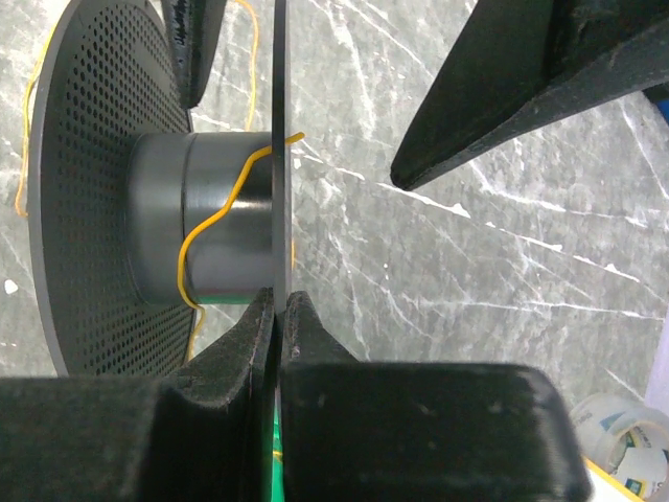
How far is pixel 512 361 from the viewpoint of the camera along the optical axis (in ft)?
1.535

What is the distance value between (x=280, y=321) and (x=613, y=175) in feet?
1.652

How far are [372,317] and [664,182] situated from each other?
0.372 metres

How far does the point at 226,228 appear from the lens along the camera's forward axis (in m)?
0.174

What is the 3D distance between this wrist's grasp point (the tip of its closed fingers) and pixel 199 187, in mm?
63

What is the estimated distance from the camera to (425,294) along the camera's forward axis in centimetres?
43.5

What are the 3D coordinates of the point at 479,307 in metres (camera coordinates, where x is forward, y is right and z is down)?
(0.454, 0.140, 0.056)

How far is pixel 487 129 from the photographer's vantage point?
97 mm

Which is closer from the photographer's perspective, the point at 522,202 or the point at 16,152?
the point at 16,152

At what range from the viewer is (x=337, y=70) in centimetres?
40.1

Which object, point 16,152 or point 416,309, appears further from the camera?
point 416,309

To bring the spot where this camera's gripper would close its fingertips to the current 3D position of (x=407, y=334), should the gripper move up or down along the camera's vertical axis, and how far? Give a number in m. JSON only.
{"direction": "down", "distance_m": 0.059}

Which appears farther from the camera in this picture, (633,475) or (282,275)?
(633,475)

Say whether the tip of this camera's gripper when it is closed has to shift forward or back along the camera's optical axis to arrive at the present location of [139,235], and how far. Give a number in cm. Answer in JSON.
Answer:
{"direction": "forward", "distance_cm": 2.4}

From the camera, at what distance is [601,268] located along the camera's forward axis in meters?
0.500

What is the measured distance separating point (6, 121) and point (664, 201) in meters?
0.644

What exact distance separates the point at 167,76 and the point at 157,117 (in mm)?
24

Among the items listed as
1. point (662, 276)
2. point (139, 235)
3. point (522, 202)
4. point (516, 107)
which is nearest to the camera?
point (516, 107)

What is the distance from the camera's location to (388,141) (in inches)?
16.47

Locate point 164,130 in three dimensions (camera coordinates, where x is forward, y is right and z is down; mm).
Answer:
(208, -80, -57)

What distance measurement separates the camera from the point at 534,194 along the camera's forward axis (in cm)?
47.0

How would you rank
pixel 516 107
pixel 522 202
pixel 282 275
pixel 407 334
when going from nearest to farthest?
pixel 516 107
pixel 282 275
pixel 407 334
pixel 522 202

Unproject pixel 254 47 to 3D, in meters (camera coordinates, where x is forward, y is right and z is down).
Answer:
(0.377, -0.068, -0.172)

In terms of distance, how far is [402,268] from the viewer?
1.398 ft

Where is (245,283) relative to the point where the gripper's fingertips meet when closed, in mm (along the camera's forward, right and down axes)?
(33, -20, -5)

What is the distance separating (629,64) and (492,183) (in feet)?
1.305

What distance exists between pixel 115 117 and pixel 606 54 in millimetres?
162
